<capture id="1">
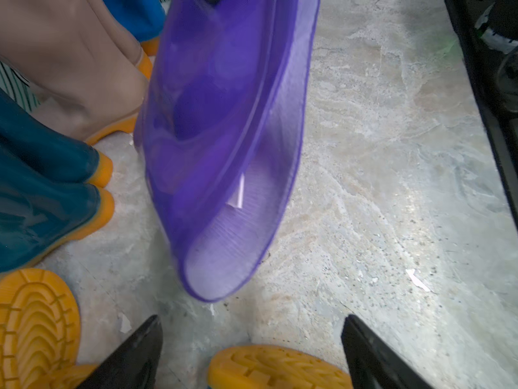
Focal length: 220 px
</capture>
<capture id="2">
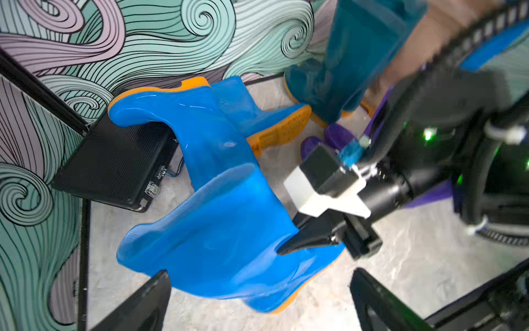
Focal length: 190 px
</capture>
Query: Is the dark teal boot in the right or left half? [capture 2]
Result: right
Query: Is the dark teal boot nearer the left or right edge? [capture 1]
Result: left
